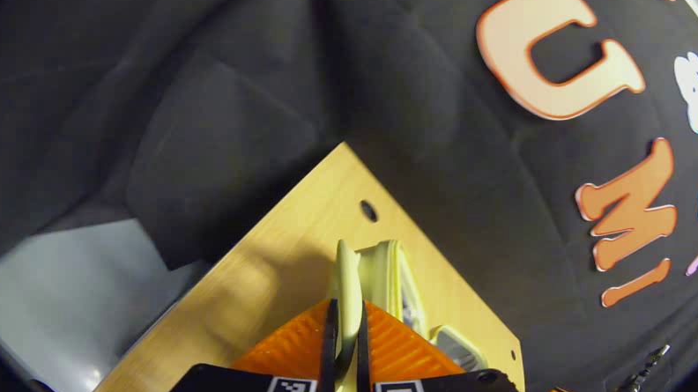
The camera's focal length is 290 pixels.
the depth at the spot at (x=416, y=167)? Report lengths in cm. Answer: 68.7 cm
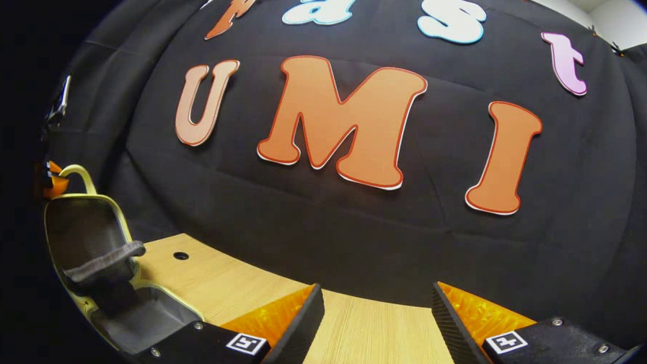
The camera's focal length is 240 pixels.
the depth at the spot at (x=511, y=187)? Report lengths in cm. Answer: 41.9 cm
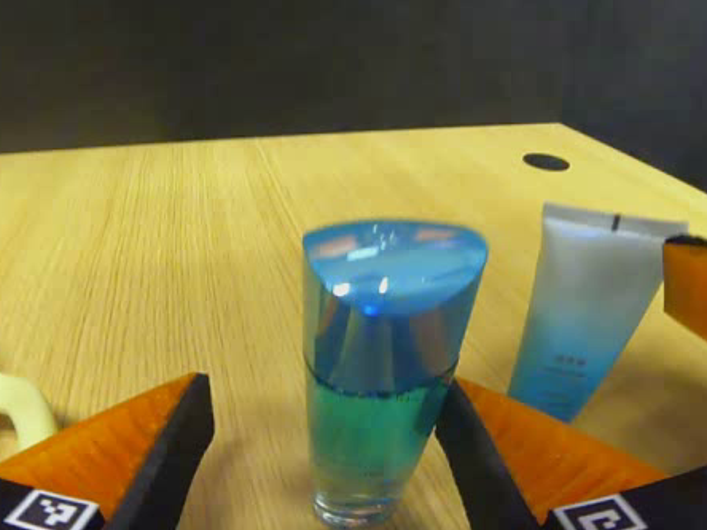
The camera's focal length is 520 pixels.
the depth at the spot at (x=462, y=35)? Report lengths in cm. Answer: 53.2 cm
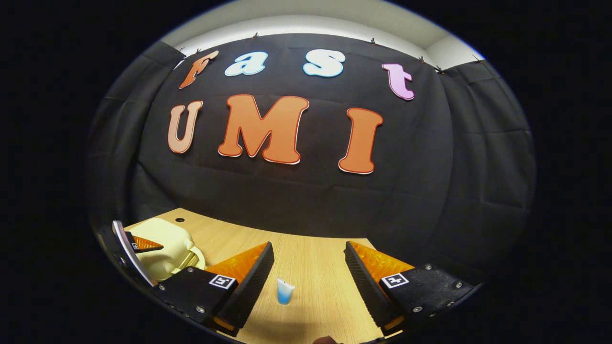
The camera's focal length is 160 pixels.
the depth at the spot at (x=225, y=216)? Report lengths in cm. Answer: 68.3 cm
